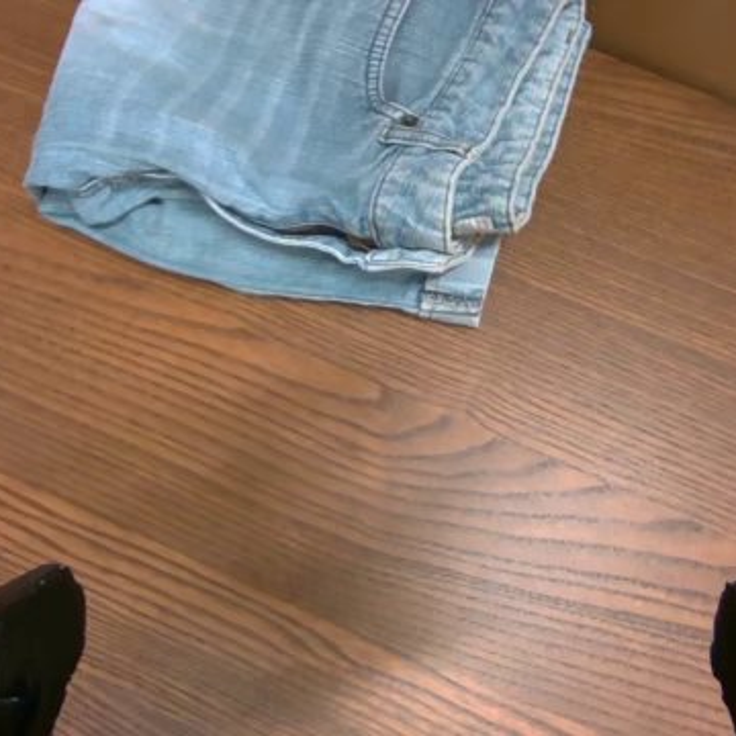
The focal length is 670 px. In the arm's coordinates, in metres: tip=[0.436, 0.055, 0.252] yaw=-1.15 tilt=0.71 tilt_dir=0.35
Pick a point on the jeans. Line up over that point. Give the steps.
Jeans: at (293, 144)
Spot straight below the gripper: (371, 557)
Error right in the picture ≈ -0.044 m
Error up in the picture ≈ 0.205 m
Picture right, in the arm's axes = (cos(yaw), sin(yaw)) = (cos(-1.15), sin(-1.15)) = (0.408, -0.913)
Picture up, in the arm's axes = (-sin(yaw), cos(yaw)) = (0.913, 0.408)
Move = error right × picture right + error up × picture up = -0.044 × (0.408, -0.913) + 0.205 × (0.913, 0.408) = (0.169, 0.124) m
Target = tip + move = (0.436, 0.055) + (0.169, 0.124) = (0.605, 0.179) m
Length of the move = √(0.169² + 0.124²) = 0.210 m
Lined up before the move (within 0.02 m)? 0.210 ≥ 0.02, so no
